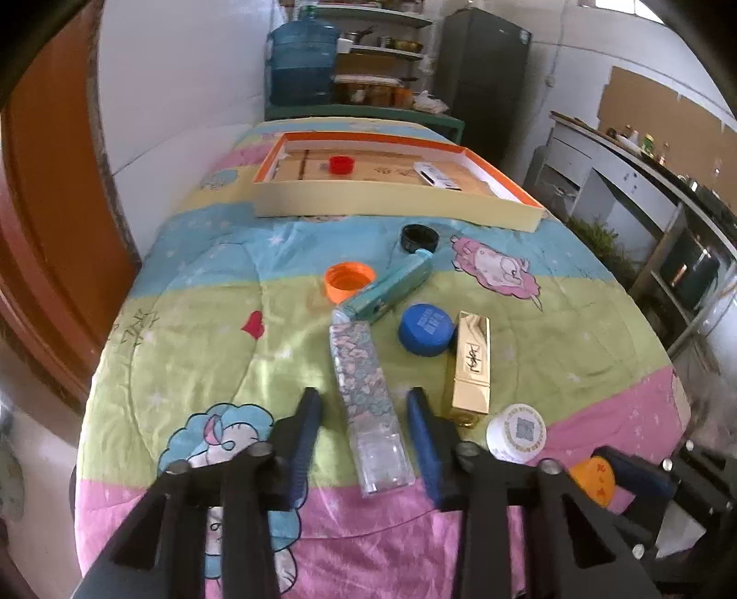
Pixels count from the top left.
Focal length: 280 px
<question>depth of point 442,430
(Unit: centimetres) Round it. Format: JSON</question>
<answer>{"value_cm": 9}</answer>
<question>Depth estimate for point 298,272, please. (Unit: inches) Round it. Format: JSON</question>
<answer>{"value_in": 7}</answer>
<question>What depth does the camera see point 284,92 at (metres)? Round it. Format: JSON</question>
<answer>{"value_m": 0.78}</answer>
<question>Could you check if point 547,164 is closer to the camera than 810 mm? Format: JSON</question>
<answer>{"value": false}</answer>
